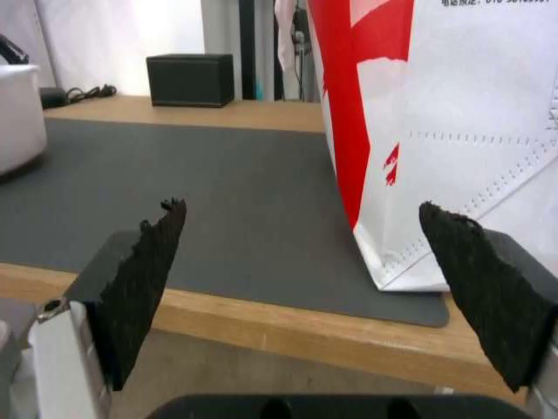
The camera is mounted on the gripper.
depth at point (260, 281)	24.5 cm.
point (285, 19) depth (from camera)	33.6 cm.
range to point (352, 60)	21.6 cm.
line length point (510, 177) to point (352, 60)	12.7 cm.
